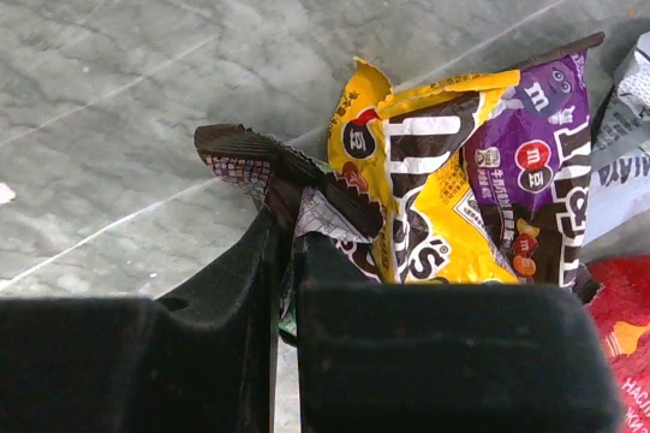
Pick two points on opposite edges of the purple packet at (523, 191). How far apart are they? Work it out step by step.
True size ≈ 7.7 cm
Edge pixels: (516, 272), (537, 57)
Apparent size = √((537 - 516)² + (272 - 57)²) = 216 px
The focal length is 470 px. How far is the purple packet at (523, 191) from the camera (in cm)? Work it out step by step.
Distance = focal length × true size / apparent size = 470 × 7.7 / 216 = 16.8 cm
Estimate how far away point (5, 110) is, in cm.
12.6
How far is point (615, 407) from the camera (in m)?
0.030
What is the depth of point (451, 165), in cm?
16.4
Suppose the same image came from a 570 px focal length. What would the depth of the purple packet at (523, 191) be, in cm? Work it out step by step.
Distance = focal length × true size / apparent size = 570 × 7.7 / 216 = 20.3 cm
